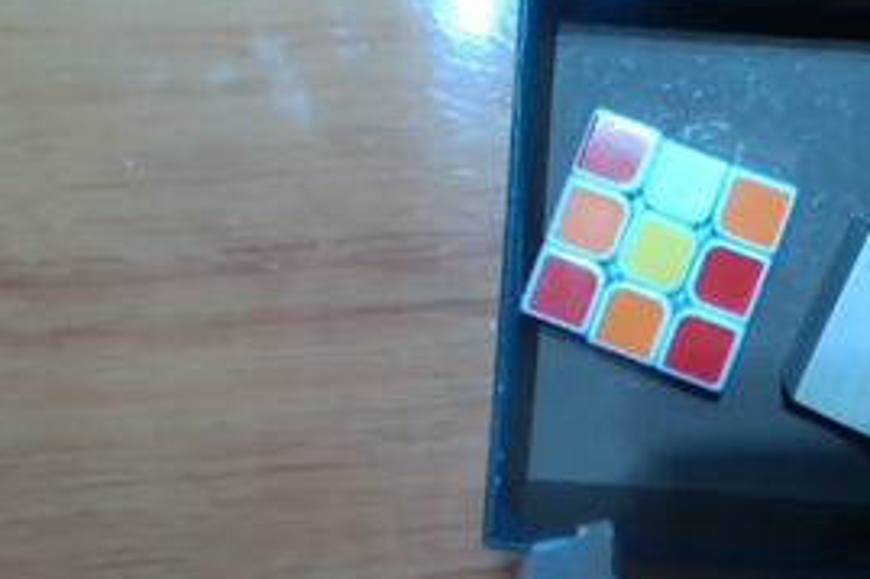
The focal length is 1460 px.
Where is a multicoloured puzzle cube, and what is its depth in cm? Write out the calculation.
Pixel: (667, 221)
Edge pixels: (558, 210), (759, 290)
Apparent span = sqrt((759 - 558)^2 + (290 - 210)^2) = 216 px
Real span: about 5.4 cm
Distance from the camera = focal length * real span / apparent span = 1460 * 5.4 / 216 = 36.5 cm
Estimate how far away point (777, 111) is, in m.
0.421
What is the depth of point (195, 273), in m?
0.428
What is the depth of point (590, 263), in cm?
36.6
